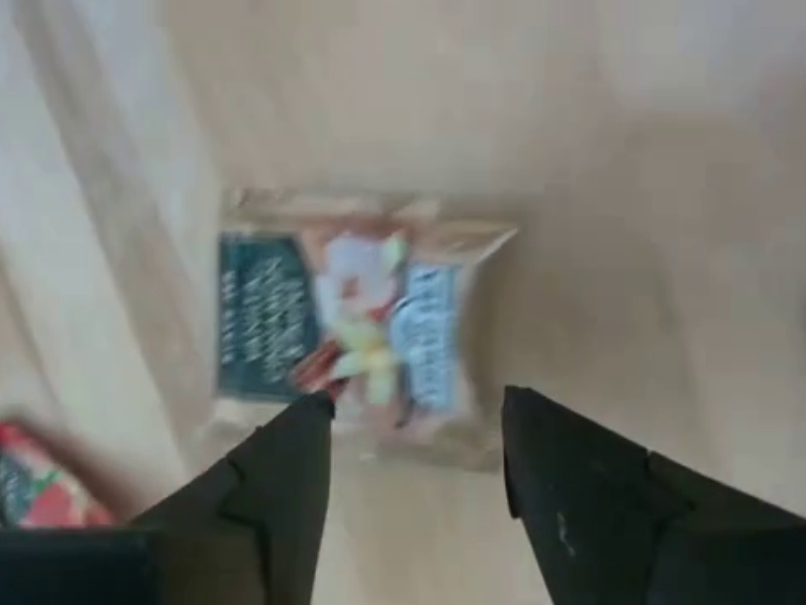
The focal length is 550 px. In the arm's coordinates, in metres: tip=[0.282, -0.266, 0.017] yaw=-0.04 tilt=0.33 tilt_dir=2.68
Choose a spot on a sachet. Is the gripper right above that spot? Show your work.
Sachet: pixel (360, 320)
Spot straight below the gripper: (423, 382)
Error right in the picture ≈ -0.016 m
Error up in the picture ≈ 0.012 m
Picture right, in the arm's axes = (cos(yaw), sin(yaw)) = (cos(-0.04), sin(-0.04)) = (0.999, -0.040)
Picture up, in the arm's axes = (-sin(yaw), cos(yaw)) = (0.040, 0.999)
Move = error right × picture right + error up × picture up = -0.016 × (0.999, -0.040) + 0.012 × (0.040, 0.999) = (-0.016, 0.013) m
Goal = tip + move = (0.282, -0.266) + (-0.016, 0.013) = (0.266, -0.253) m
Length of the move = √((-0.016)² + 0.013²) = 0.021 m
Lined up (within 0.02 m)? 0.021 ≥ 0.02, so no
